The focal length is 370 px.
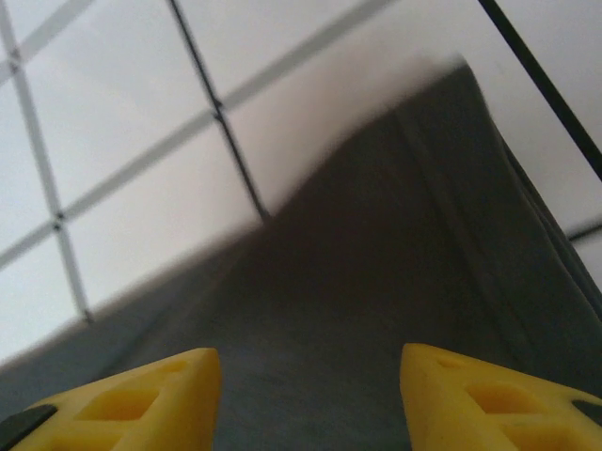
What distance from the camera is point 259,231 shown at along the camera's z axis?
0.139 meters

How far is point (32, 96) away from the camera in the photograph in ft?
0.639

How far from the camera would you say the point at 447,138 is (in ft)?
0.386

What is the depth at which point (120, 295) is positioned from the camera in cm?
16.1

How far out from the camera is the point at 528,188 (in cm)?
10.9

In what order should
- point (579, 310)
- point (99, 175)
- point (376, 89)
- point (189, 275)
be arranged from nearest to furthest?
point (579, 310) → point (376, 89) → point (189, 275) → point (99, 175)

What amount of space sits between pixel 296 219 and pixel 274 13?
8.3cm

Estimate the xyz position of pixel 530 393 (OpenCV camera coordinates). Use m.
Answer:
(0.041, 0.029, 0.066)

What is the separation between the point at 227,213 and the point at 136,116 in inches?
2.66

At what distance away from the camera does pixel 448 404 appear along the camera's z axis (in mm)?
65

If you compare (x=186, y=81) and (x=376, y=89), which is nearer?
(x=376, y=89)

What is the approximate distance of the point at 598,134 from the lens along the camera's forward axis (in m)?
0.104

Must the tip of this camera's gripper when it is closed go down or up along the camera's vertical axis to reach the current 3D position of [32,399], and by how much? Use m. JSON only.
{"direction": "down", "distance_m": 0.047}

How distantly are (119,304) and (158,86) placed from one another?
9.7 centimetres

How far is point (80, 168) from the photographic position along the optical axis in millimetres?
177

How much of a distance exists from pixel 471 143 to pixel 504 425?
8.4 centimetres

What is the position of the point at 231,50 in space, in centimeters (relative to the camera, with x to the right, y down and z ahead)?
(-2.8, -7.4, 15.1)

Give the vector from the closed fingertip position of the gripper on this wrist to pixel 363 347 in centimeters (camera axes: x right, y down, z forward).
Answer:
(1.8, 0.4, 2.8)

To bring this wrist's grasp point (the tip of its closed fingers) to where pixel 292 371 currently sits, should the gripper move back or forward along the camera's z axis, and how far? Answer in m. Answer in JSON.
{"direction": "forward", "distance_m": 0.037}

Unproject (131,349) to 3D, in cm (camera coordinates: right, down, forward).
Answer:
(-7.1, 5.0, 15.6)

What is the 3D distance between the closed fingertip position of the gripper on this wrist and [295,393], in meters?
0.042

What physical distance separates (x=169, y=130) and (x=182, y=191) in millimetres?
29

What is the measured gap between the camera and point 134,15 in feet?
0.569

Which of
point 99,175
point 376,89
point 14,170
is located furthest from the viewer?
point 14,170

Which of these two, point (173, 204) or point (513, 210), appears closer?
point (513, 210)

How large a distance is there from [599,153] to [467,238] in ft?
0.139
